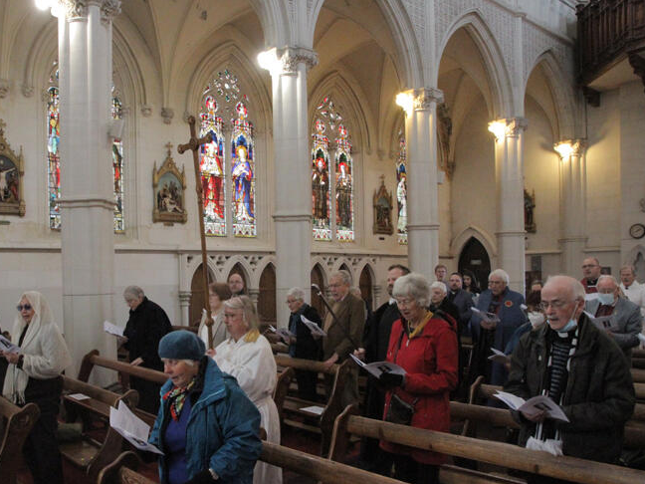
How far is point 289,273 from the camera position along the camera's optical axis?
9.91m

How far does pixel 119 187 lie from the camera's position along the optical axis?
503 inches

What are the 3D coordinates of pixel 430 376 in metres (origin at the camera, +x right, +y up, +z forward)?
(0.60, -0.75, 3.47)

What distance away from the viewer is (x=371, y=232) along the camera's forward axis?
17.9m

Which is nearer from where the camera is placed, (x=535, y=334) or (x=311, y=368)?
(x=535, y=334)

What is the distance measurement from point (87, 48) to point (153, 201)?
569 centimetres

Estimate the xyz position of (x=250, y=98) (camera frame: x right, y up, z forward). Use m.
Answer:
(-1.76, 3.50, 15.13)

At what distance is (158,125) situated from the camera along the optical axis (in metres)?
13.3

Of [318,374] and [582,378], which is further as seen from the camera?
[318,374]

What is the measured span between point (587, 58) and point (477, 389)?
14.4 metres

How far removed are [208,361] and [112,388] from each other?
198 inches

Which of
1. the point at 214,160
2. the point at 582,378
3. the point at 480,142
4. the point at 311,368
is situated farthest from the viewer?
the point at 480,142

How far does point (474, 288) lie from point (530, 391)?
1031 centimetres

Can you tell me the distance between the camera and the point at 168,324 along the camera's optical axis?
6.72 m

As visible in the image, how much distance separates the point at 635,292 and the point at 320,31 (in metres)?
10.0

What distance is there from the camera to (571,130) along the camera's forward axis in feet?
57.2

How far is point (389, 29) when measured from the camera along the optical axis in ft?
41.1

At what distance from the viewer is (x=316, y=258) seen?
15.6 m

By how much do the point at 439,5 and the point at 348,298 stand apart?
916cm

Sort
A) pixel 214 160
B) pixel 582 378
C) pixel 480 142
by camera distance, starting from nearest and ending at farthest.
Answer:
pixel 582 378
pixel 214 160
pixel 480 142

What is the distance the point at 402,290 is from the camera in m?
3.56

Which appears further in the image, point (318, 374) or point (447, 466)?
point (318, 374)

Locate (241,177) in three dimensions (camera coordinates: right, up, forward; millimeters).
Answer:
(-1944, 1537, 14885)
